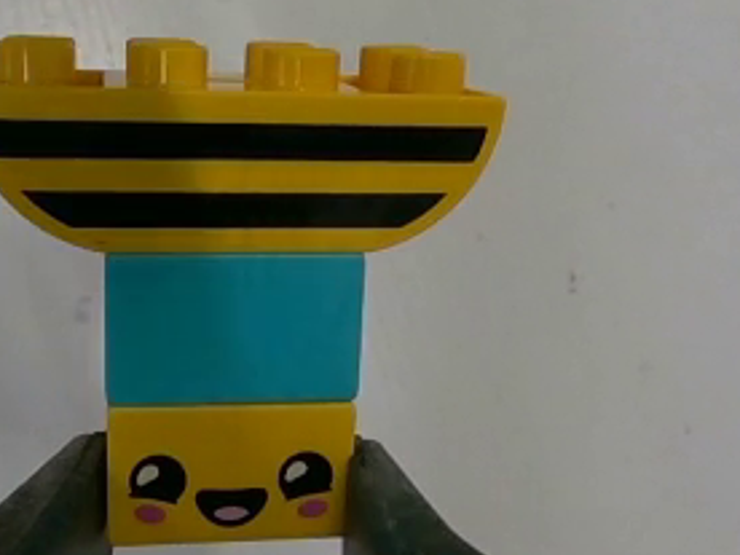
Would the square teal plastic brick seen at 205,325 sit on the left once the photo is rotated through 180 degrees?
no
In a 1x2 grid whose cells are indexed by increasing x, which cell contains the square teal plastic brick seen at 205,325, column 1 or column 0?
column 0
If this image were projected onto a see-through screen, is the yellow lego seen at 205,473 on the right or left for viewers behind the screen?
right
